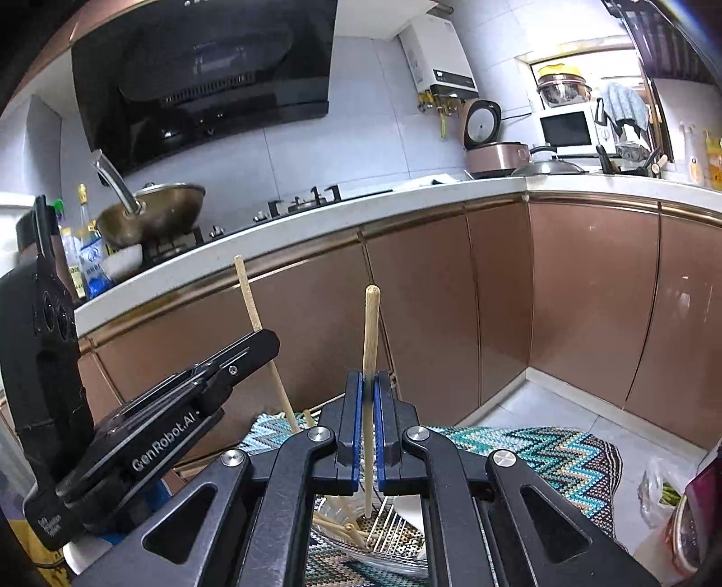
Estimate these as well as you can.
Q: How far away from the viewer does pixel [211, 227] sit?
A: Approx. 34.0 in
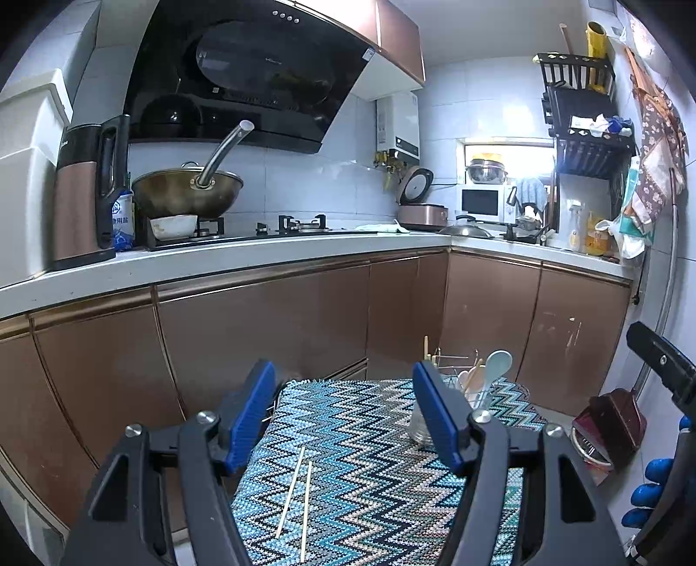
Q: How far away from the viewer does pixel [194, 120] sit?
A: Approx. 27.3 in
